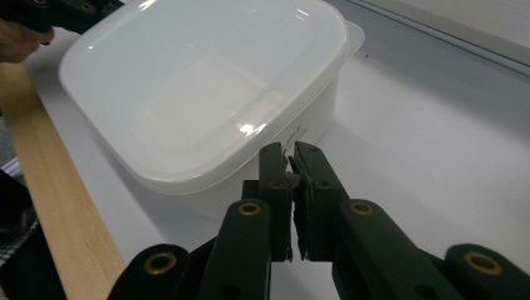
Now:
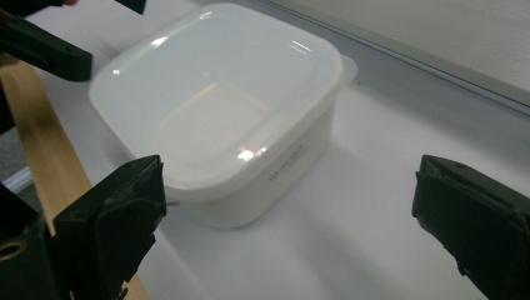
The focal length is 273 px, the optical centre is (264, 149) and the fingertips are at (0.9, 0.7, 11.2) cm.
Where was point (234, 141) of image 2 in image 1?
[224, 126]
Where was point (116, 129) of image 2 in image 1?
[94, 118]
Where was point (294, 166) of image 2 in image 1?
[291, 150]
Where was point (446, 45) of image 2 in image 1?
[468, 8]
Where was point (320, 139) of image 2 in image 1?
[321, 118]
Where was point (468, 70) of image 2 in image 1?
[492, 37]
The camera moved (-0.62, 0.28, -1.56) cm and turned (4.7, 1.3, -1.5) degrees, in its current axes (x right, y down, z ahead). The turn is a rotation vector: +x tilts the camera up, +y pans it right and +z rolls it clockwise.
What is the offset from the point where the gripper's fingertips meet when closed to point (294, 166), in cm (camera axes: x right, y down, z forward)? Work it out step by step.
In image 1: (291, 150)
Lens distortion: small
Corrected for the turn = (291, 150) rotated by (-4.7, -1.3, 1.5) degrees = (285, 173)
Shift in x = 285 - 294 = -9 px, too small to triangulate
Depth ≈ 16.7 cm
Right of the camera = (x - centre x) × depth / focal length = (294 - 264) × 16.7 / 273 = 1.8 cm
Down from the camera = (y - centre y) × depth / focal length = (166 - 149) × 16.7 / 273 = 1.0 cm
Offset = (right, down, depth) - fingertips = (1.8, 1.0, 16.7) - (0.9, 0.7, 11.2) = (0.9, 0.3, 5.5) cm
Would closing now pinch that exact spot? no
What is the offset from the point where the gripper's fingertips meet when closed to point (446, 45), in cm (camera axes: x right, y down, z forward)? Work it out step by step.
In image 1: (468, 8)
Lens distortion: small
Corrected for the turn = (468, 8) rotated by (-4.7, -1.3, 1.5) degrees = (454, 42)
Shift in x = 454 - 446 = 8 px, too small to triangulate
Depth ≈ 19.7 cm
Right of the camera ≈ 13.3 cm
Down from the camera ≈ -7.6 cm
Offset = (right, down, depth) - fingertips = (13.3, -7.6, 19.7) - (0.9, 0.7, 11.2) = (12.4, -8.3, 8.5) cm
Would closing now pinch that exact spot? no
